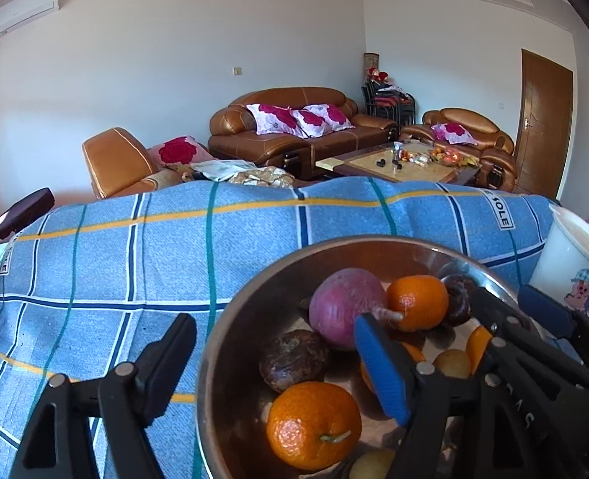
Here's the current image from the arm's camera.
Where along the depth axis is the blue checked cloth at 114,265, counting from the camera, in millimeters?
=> Maybe 195 mm.
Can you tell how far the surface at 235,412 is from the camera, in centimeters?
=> Roughly 10.9 cm from the viewpoint.
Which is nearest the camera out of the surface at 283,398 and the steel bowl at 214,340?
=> The surface at 283,398 is the nearer one.
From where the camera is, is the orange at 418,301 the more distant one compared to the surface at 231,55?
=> Nope.
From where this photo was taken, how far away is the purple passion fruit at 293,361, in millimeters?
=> It's roughly 128 mm from the lens.
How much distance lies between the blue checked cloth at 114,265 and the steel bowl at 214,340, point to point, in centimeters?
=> roughly 14.4 cm
